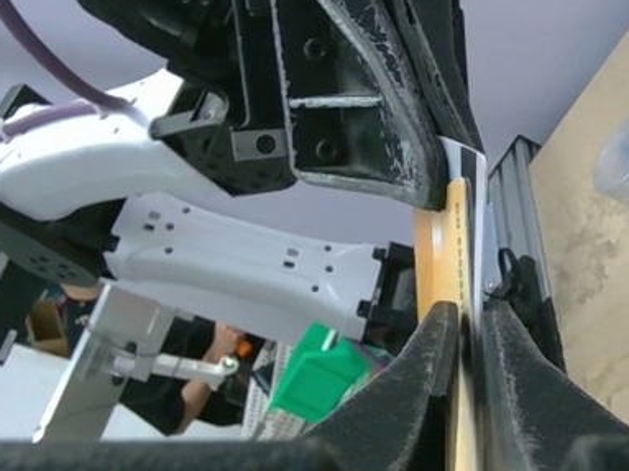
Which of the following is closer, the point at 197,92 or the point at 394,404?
the point at 394,404

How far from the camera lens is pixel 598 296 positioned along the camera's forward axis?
0.521 meters

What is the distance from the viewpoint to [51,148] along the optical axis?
454mm

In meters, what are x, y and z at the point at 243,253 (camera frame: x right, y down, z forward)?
(-0.049, 0.014, 0.553)

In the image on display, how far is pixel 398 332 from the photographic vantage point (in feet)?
1.751

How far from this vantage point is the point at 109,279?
0.571 m

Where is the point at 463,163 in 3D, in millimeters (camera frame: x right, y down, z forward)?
(32, -16, 151)

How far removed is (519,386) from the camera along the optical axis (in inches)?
3.63

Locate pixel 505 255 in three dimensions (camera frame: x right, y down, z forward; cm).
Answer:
(18.0, 1.9, 65.6)

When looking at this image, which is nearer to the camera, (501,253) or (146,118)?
(146,118)

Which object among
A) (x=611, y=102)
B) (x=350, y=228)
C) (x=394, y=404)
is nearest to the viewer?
(x=394, y=404)

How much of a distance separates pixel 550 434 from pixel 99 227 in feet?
1.658

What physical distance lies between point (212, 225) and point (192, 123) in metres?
0.197

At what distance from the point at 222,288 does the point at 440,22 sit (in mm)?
398

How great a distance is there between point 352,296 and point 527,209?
260mm

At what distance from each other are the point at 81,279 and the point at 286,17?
15.87 inches

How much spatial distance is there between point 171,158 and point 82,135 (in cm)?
6.8

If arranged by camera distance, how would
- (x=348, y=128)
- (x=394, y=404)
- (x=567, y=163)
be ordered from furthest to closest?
(x=567, y=163) > (x=348, y=128) > (x=394, y=404)

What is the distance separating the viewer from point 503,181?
791mm

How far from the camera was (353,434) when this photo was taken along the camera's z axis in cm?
8.0

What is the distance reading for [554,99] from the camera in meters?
0.746

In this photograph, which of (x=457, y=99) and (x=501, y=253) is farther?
(x=501, y=253)

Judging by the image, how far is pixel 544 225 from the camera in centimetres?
66.0
